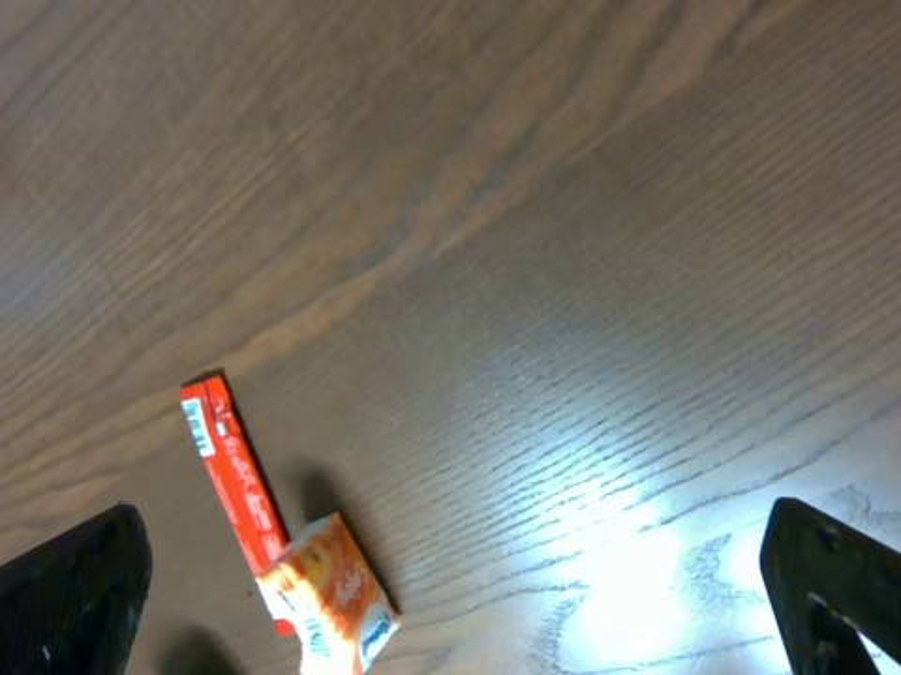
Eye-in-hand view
Q: What's the range from the camera to the red packet at x=218, y=434?
[1] 15.7 cm
[2] 33.7 cm
A: [2]
Q: Relative to where the hand is now, is the red packet at x=218, y=434 left or right?
[1] right
[2] left
A: [2]
